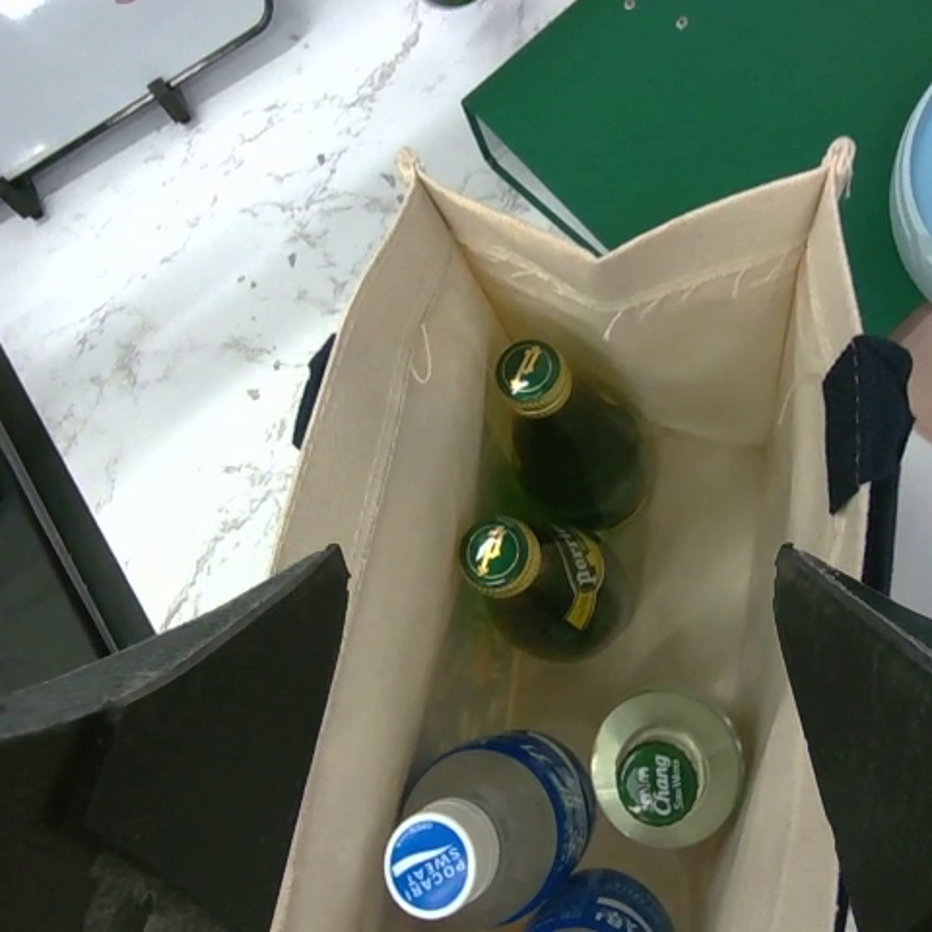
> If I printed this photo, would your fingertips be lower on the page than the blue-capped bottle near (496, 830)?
no
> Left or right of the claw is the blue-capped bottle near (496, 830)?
left
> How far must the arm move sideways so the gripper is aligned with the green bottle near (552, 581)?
4 mm left
